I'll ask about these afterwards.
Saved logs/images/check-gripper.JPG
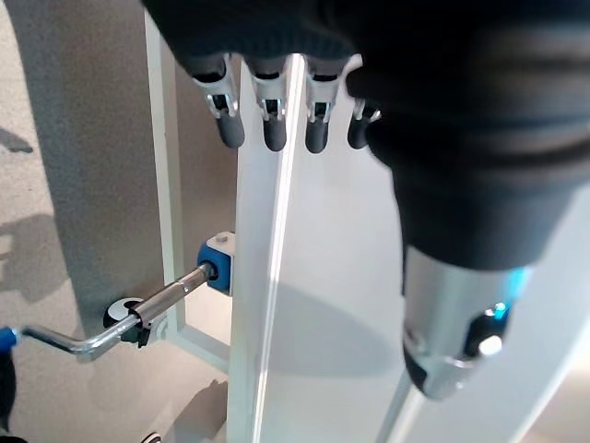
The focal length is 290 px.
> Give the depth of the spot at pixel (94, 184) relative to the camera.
~484 mm
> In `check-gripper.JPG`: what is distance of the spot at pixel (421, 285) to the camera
~66 mm
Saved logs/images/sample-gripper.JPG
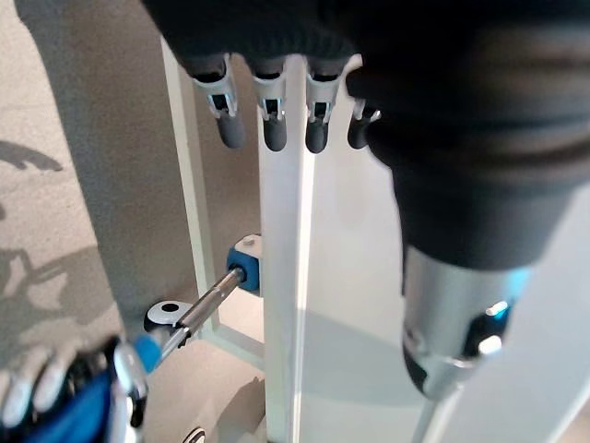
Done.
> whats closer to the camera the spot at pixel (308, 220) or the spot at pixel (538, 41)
The spot at pixel (538, 41)
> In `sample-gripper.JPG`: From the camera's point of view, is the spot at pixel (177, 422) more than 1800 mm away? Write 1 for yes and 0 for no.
0
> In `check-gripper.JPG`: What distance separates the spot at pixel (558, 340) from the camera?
~163 mm
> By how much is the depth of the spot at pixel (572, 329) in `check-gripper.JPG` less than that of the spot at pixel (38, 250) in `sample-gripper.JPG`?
264 mm
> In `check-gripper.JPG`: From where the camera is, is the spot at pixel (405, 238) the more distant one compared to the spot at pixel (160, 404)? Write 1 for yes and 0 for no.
0
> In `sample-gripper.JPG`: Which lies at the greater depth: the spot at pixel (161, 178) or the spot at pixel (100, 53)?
The spot at pixel (161, 178)
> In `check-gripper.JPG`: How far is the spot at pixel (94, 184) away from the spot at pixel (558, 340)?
~607 mm
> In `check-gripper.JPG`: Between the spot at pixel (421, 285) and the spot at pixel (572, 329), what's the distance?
~158 mm
